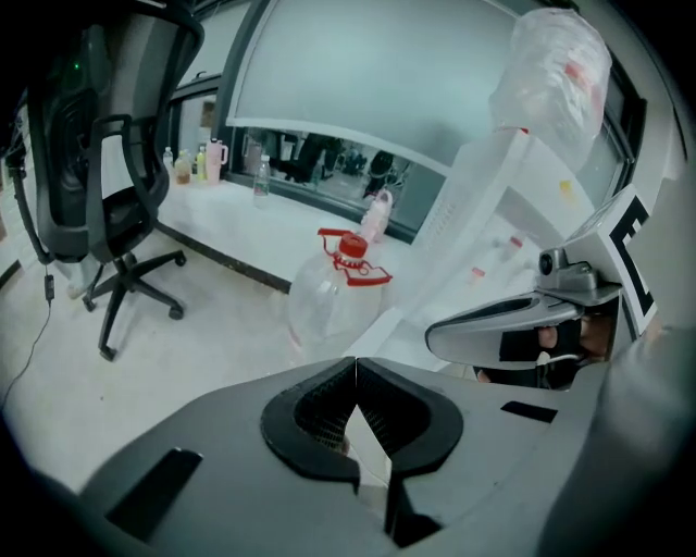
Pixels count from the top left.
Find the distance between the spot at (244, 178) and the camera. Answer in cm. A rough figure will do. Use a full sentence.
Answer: In camera coordinates, the spot at (244, 178) has a depth of 82 cm.
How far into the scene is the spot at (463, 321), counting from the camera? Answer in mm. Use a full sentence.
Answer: The range from the camera to the spot at (463, 321) is 99 mm.
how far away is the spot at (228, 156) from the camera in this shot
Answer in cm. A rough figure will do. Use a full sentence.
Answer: The spot at (228, 156) is at a depth of 77 cm.
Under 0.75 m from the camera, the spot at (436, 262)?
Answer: yes
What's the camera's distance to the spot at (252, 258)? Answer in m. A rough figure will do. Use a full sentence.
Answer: The estimated depth of the spot at (252, 258) from the camera is 0.74 m.
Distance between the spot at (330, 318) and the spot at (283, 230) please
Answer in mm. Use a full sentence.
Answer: Measured point to point, the spot at (330, 318) and the spot at (283, 230) are 473 mm apart.
